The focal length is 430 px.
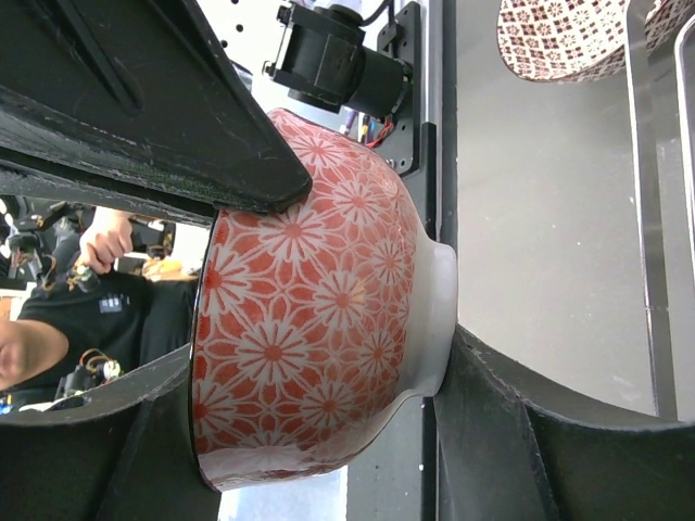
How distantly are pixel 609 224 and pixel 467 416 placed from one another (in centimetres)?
24.4

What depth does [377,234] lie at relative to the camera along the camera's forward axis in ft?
0.310

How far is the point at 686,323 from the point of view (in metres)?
0.223

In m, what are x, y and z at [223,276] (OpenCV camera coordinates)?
(-0.024, 0.002, 0.083)

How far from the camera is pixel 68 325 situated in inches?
41.48

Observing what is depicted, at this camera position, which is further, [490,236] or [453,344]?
[490,236]

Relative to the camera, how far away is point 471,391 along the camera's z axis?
3.24 inches

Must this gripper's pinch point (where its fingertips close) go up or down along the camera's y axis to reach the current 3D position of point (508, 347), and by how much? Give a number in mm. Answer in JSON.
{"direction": "down", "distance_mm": 42}

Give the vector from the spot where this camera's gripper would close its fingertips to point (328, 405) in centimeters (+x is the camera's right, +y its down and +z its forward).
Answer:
(0.0, 0.9, -6.0)

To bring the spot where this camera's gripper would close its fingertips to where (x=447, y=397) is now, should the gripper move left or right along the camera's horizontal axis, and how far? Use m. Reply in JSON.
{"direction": "right", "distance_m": 0.024}

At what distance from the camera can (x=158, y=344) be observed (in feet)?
3.733

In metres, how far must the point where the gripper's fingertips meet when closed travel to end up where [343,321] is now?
0.061

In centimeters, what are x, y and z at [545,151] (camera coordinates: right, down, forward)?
(14.5, -8.3, 30.9)

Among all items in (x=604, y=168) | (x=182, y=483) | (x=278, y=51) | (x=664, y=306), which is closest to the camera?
(x=182, y=483)

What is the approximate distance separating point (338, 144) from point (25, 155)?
0.210 feet

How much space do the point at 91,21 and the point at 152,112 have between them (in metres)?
0.020

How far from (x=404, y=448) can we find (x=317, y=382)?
348 millimetres

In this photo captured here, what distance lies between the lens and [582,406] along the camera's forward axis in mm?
71

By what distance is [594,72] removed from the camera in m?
0.228

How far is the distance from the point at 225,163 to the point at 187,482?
57 mm

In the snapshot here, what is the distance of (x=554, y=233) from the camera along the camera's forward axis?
29.6 cm

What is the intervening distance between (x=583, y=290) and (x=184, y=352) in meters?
0.257

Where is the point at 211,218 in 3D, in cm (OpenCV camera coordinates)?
(-2.9, -1.0, 9.1)

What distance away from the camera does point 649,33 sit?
0.208 meters

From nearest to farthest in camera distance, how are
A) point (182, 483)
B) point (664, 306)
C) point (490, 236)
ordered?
point (182, 483)
point (664, 306)
point (490, 236)

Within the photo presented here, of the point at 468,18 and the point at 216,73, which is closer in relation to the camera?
the point at 216,73

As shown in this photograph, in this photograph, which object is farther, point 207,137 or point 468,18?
point 468,18
